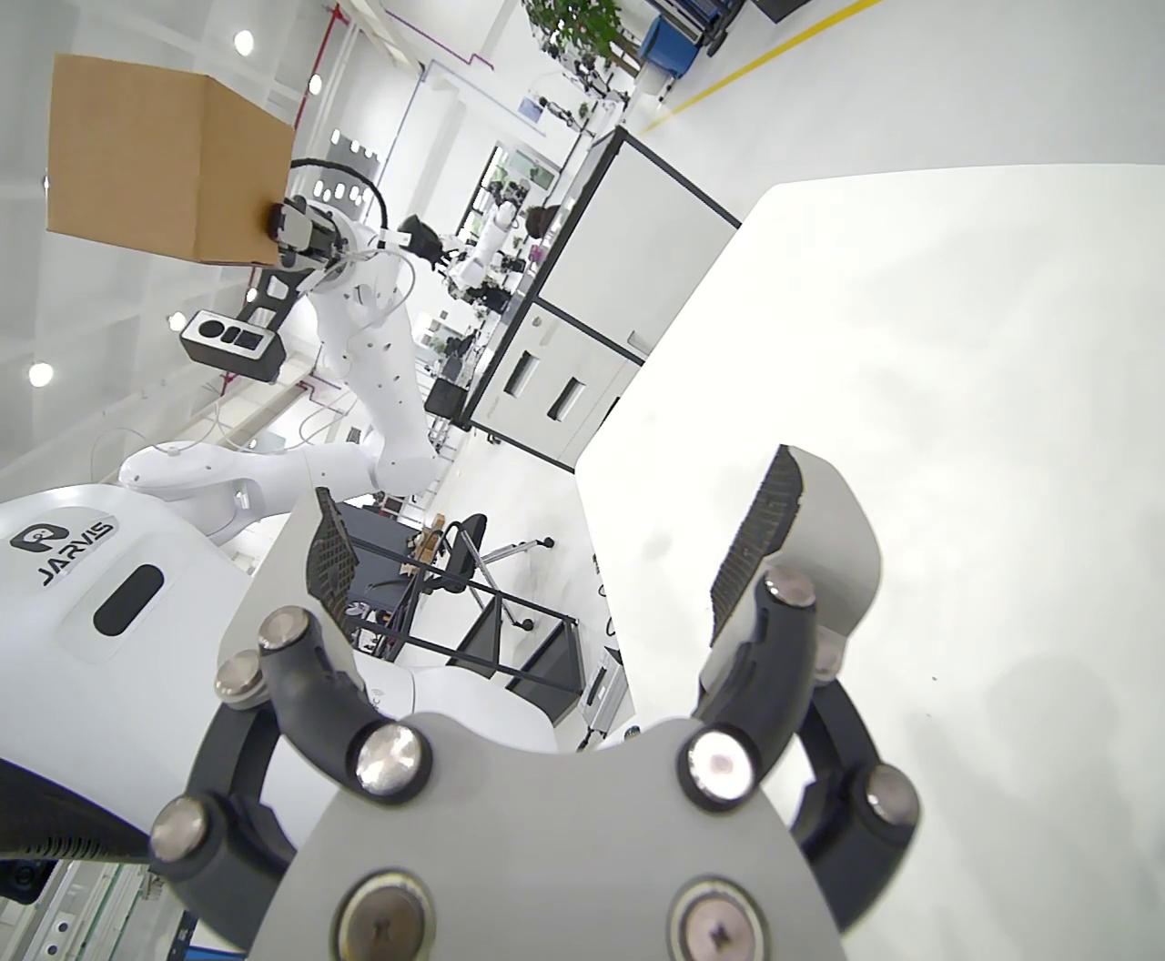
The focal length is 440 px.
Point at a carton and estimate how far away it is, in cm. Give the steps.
Pixel: (164, 155)
Endpoints: (151, 253), (178, 70)
Apparent size = √((178 − 151)² + (253 − 70)²) = 185 px
Real size ≈ 8.2 cm
Depth = focal length × real size ÷ apparent size = 440 × 8.2 ÷ 185 = 19.5 cm
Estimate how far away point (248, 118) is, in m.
0.210
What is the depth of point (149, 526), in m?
0.372
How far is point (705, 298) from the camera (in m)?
0.697
